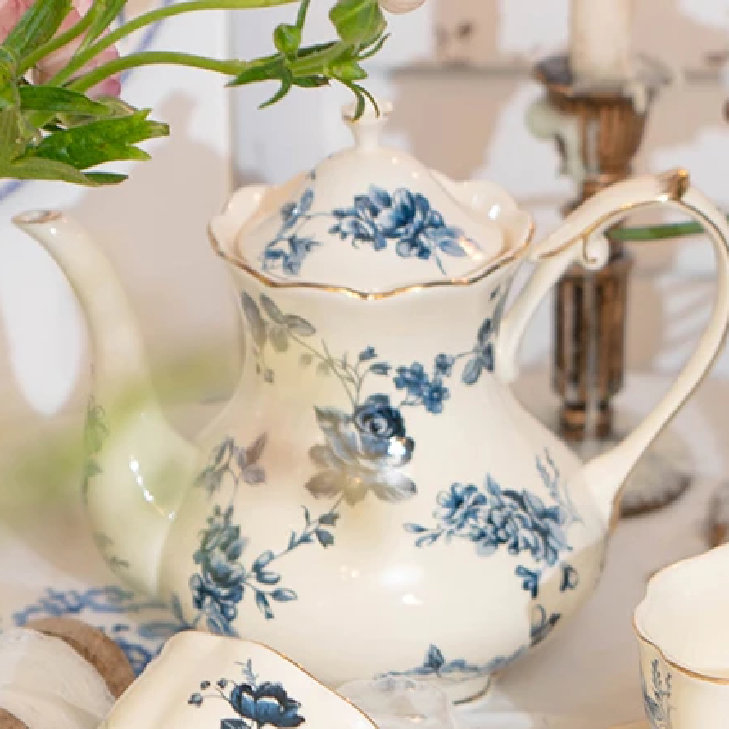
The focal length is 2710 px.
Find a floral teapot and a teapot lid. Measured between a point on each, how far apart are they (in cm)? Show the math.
Floral teapot: at (372, 421), depth ≈ 81.5 cm
Teapot lid: at (377, 221), depth ≈ 79.9 cm
Gap in the image plane ≈ 5.7 cm
Depth gap = 81.5 - 79.9 = 1.6 cm
Straight-line distance = √(gap in the image plane² + depth gap²) = √(5.7² + 1.6²) = 5.9 cm
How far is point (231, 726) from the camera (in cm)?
67.7
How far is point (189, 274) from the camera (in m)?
1.093
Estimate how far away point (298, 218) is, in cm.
80.5
